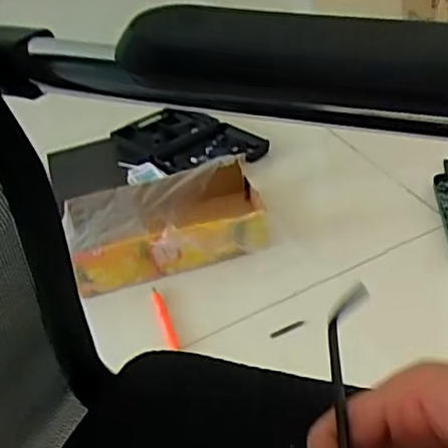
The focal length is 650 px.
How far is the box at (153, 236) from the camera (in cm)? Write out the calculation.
Edge pixels: (69, 250), (260, 199)
Actual size ~ 36.1 cm
Size in the image = sqrt((260 - 69)**2 + (250 - 199)**2) = 198 px
Distance = focal length * actual size / size in the image = 650 * 36.1 / 198 = 118.5 cm
